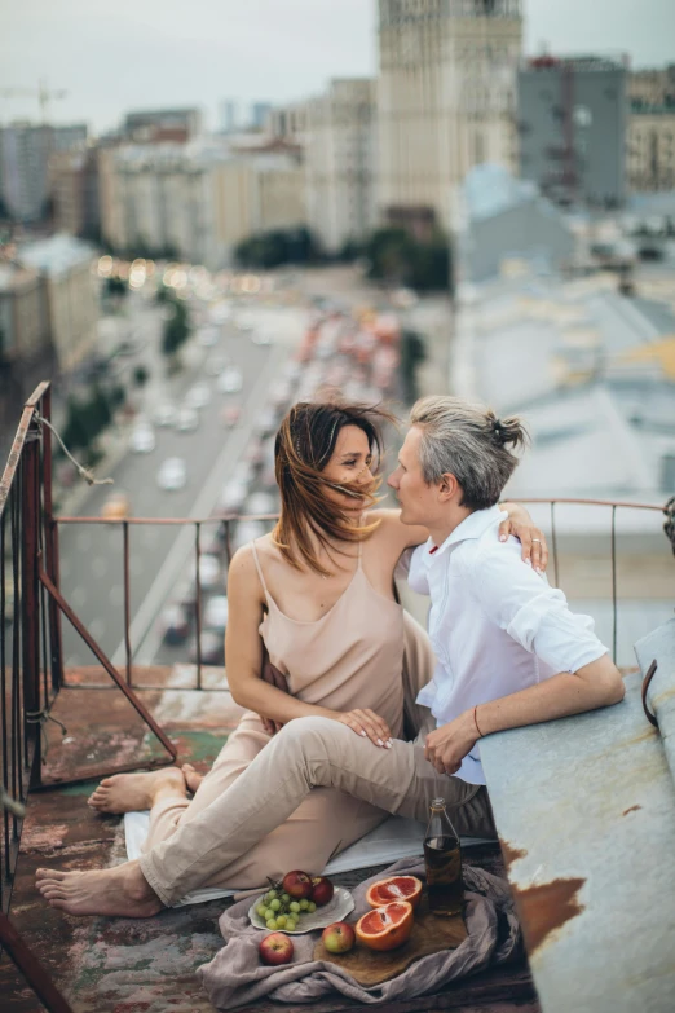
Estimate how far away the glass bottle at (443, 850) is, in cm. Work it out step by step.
Edge pixels: (439, 798), (446, 916)
True span ≈ 21.7 cm
Span in pixels = √((446 - 439)² + (916 - 798)²) = 118 px
Focal length ≈ 1180 px
Distance = focal length · true span / span in pixels = 1180 · 21.7 / 118 = 217.0 cm
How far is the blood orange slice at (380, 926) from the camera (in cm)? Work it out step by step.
Edge pixels: (355, 926), (412, 926)
True span ≈ 10.1 cm
Span in pixels = 412 - 355 = 57 px
Distance = focal length · true span / span in pixels = 1180 · 10.1 / 57 = 209.1 cm
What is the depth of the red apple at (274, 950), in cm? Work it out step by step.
Edge pixels: (258, 949), (294, 949)
True span ≈ 6.3 cm
Span in pixels = 294 - 258 = 36 px
Distance = focal length · true span / span in pixels = 1180 · 6.3 / 36 = 206.5 cm
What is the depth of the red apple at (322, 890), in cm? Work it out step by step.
Edge pixels: (322, 876), (322, 906)
True span ≈ 5.8 cm
Span in pixels = 906 - 876 = 30 px
Distance = focal length · true span / span in pixels = 1180 · 5.8 / 30 = 228.1 cm
